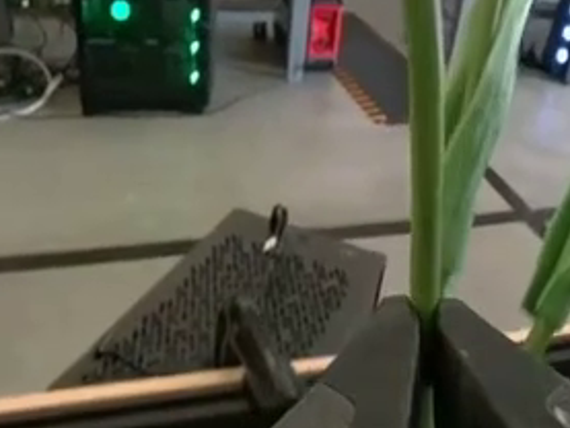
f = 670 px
Q: Measured from the camera, is pixel (5, 38) farther than pixel (118, 247)? Return a boolean.
A: True
Q: 1 metre — is pixel (348, 175) closer than that to the camera? Return a boolean.
A: False
Q: how far away is pixel (447, 346) from pixel (5, 38)
Tell me briefly.
A: That's roughly 3.00 metres.
Q: Estimate depth: pixel (140, 21). Tell me briefly.
A: That's 2.43 metres.
